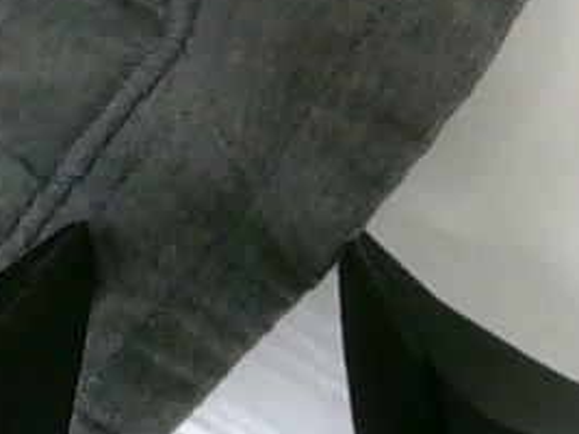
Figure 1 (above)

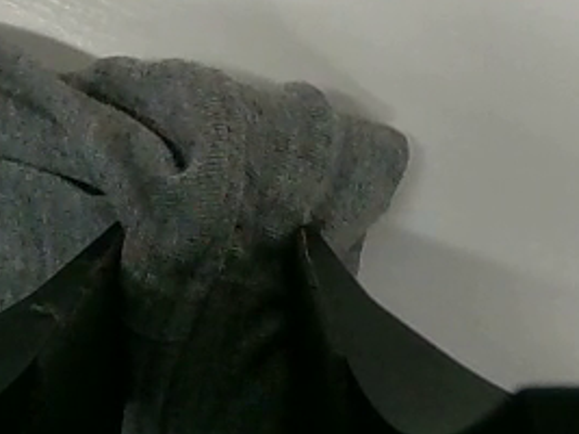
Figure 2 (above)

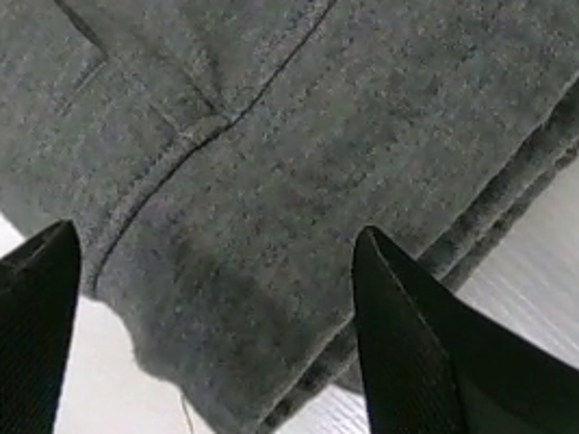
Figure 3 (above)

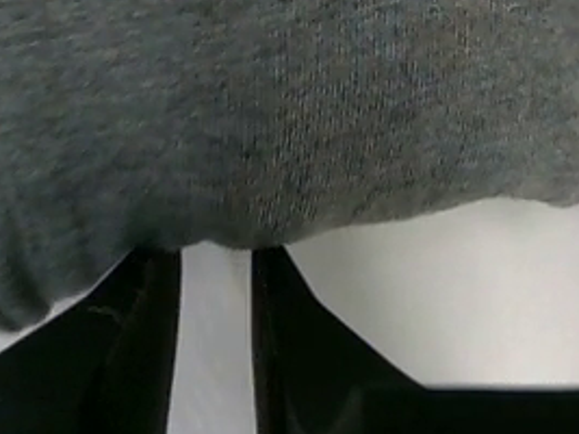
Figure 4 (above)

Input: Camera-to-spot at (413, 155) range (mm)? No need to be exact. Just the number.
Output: 118
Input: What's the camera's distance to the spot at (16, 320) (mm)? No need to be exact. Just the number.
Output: 124
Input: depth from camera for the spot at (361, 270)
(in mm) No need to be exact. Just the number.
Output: 184
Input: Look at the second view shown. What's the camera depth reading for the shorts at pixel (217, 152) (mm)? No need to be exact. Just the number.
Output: 141
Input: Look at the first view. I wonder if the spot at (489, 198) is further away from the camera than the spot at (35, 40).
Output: yes
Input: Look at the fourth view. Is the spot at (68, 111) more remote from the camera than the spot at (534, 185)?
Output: no
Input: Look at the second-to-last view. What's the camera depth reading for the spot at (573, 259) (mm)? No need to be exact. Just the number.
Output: 216
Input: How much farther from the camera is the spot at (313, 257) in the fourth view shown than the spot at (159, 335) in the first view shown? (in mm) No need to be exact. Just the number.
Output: 31
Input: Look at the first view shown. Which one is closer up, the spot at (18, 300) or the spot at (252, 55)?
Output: spot at (18, 300)
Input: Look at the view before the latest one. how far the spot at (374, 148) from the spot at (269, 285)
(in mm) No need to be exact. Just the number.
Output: 34
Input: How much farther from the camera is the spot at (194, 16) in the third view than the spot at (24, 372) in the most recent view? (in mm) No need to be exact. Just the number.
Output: 96
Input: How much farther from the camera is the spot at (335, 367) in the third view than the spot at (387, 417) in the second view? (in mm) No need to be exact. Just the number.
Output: 111
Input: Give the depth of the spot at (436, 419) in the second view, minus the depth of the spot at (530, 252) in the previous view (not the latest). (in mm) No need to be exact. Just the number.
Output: -144
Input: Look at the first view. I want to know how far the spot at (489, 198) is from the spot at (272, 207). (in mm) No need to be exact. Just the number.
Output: 67
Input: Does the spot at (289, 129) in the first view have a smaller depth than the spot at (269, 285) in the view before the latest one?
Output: yes
